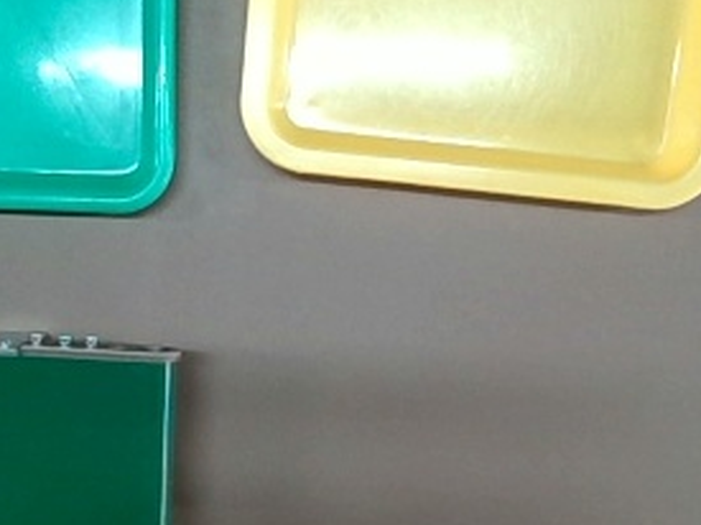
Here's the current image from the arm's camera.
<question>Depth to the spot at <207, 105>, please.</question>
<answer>22.1in</answer>
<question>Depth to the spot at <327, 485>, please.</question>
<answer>22.7in</answer>
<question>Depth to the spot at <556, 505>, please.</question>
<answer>23.0in</answer>
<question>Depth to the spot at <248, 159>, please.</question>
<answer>22.2in</answer>
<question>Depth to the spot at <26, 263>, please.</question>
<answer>22.2in</answer>
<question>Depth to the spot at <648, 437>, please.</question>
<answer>23.0in</answer>
